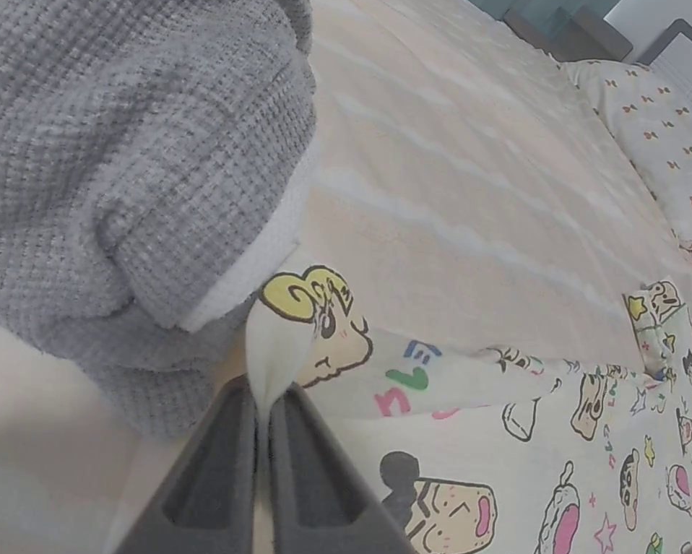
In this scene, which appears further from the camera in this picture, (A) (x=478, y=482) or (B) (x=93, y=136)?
(A) (x=478, y=482)

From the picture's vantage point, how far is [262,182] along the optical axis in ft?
0.24

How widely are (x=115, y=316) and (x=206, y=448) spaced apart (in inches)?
1.49

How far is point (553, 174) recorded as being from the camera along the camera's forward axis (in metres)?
0.37

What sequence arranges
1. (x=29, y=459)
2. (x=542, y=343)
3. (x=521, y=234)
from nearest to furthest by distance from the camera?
(x=29, y=459) → (x=542, y=343) → (x=521, y=234)

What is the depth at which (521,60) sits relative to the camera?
70.3 centimetres

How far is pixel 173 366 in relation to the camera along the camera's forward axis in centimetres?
9.1

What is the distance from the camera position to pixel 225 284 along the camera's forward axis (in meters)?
0.08

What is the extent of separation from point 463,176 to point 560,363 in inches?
5.27

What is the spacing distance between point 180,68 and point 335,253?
0.10 m

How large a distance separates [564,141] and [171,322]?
22.60 inches

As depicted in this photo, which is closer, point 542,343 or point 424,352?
point 424,352

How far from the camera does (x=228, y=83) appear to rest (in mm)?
67

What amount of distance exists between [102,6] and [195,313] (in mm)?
71

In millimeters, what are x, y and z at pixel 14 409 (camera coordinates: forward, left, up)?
(73, 82, -40)

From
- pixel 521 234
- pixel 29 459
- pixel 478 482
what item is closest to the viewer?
pixel 29 459

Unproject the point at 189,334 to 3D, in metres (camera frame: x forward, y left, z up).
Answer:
(0.088, 0.038, -0.015)

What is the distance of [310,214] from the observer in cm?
15.8

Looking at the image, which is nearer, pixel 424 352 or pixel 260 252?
pixel 260 252

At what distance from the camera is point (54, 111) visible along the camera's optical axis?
0.168 feet

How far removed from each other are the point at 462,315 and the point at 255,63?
0.15 metres

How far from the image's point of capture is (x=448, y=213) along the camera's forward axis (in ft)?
0.72

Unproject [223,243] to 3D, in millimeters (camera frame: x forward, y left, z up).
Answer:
(72, 24, 6)
